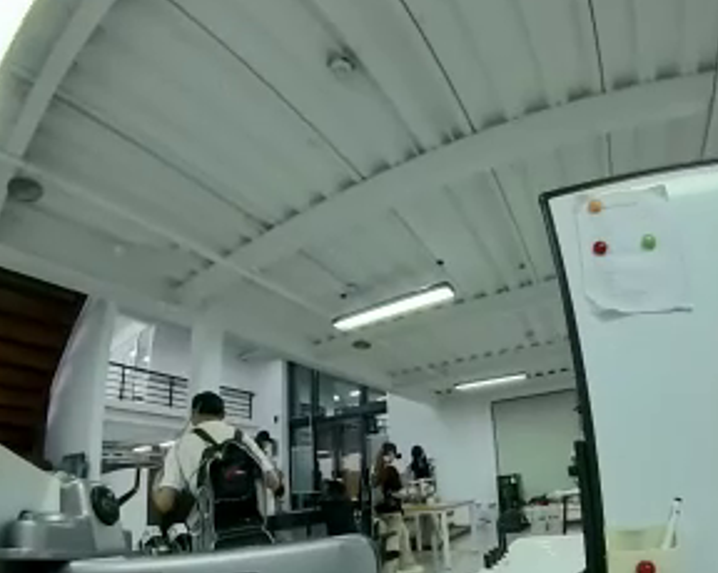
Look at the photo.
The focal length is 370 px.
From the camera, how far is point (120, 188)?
230 cm
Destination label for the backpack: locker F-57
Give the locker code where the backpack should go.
F-57
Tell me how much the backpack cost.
Can't tell from the photo
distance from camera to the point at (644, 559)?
39 cm
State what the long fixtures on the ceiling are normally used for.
Lighting the room
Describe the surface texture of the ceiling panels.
Ridged, with long parallel lines
